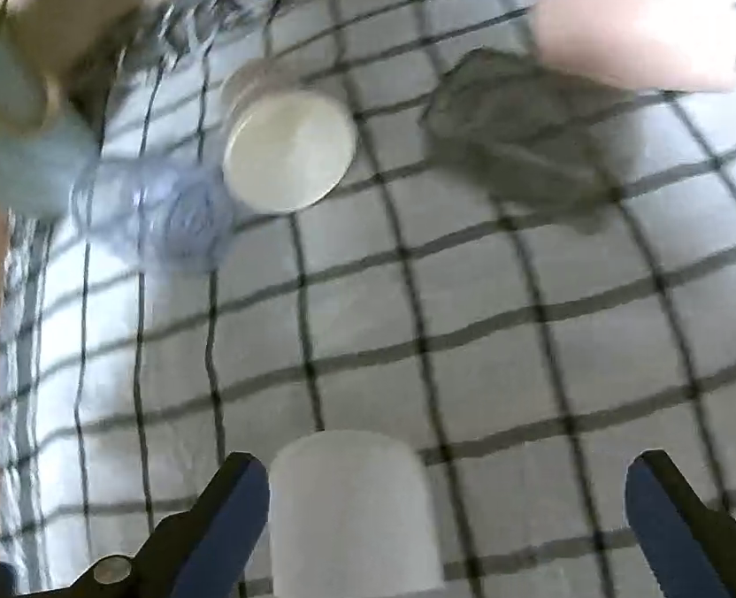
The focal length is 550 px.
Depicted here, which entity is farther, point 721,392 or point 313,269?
point 313,269

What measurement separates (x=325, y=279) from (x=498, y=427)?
0.405 feet

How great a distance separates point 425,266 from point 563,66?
0.13m

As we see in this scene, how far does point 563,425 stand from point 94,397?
29.4 centimetres

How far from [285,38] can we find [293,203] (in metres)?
0.18

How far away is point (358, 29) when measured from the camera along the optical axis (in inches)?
14.66

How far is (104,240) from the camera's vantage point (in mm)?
372

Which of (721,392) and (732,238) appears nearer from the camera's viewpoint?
(721,392)

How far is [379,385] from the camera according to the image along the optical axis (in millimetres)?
261

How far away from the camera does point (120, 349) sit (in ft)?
1.11

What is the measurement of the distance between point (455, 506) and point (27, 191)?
408 mm

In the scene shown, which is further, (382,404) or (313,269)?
(313,269)

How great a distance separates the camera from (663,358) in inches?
8.45

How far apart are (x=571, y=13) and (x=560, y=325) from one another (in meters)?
0.16

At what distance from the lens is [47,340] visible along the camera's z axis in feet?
1.23

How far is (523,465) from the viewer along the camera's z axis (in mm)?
222

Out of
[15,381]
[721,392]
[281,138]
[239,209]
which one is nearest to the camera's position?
[721,392]

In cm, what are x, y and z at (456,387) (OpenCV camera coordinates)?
(4.0, 4.1, 24.7)

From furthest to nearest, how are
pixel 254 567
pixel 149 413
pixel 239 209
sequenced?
pixel 239 209
pixel 149 413
pixel 254 567

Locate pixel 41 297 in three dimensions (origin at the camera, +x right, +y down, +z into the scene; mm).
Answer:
(-278, -3, 400)

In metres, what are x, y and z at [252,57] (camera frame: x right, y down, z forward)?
(-0.099, -0.196, 0.408)

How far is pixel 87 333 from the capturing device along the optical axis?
0.36m

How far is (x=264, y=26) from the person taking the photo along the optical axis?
0.42m
